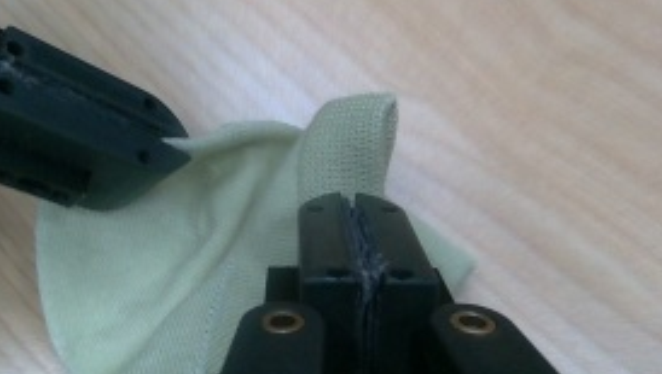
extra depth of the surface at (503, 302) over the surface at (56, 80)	2.9 cm.
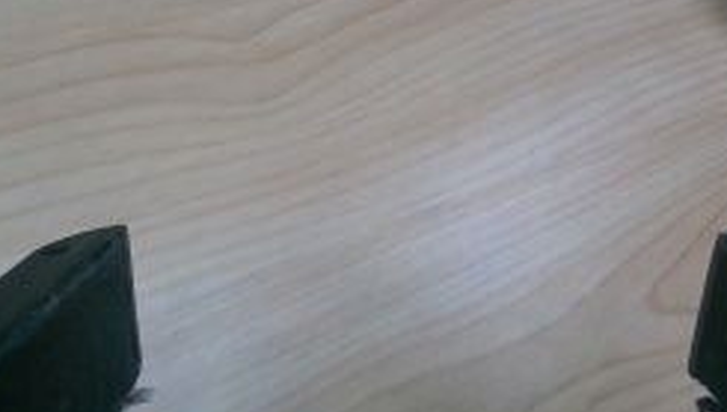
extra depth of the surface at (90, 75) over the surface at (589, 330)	3.1 cm.
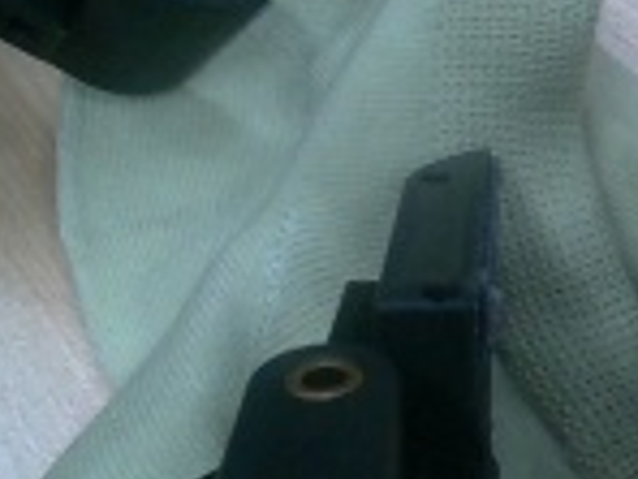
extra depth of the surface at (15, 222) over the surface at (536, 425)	4.1 cm.
